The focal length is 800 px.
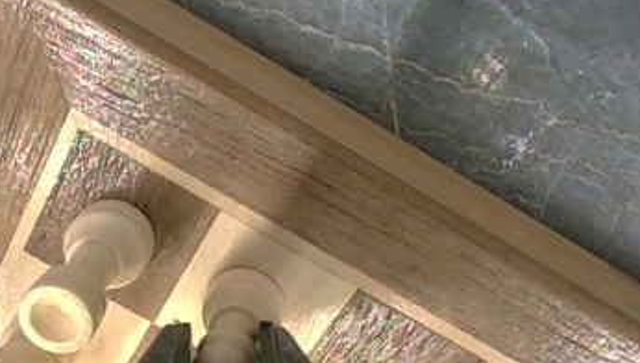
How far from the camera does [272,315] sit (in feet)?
0.497

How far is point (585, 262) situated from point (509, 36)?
0.156 ft

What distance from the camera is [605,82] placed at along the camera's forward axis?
6.32 inches

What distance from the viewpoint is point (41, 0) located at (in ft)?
0.446

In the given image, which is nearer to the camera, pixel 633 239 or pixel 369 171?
pixel 369 171

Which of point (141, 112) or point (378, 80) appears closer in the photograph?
point (141, 112)

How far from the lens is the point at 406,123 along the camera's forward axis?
16.6 centimetres

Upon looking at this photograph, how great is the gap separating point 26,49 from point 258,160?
0.150 feet

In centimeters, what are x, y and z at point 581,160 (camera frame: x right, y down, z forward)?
(5.2, -0.4, 16.7)

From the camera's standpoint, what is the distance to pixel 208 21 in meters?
0.161

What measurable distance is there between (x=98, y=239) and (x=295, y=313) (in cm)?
4.1

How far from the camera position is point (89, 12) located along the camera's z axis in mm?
137

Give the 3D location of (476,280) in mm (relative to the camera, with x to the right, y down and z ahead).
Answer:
(28, 18, 150)

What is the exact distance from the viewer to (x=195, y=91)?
0.140 metres

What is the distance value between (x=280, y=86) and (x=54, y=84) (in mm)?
41

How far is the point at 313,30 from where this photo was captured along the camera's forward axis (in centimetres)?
16.0

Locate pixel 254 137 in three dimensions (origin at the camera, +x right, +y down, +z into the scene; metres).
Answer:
(-0.012, -0.008, 0.142)

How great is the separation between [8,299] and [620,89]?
0.129 metres

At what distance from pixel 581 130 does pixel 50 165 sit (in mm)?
104

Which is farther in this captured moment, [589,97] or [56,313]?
[589,97]

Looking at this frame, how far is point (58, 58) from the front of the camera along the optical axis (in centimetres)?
14.0
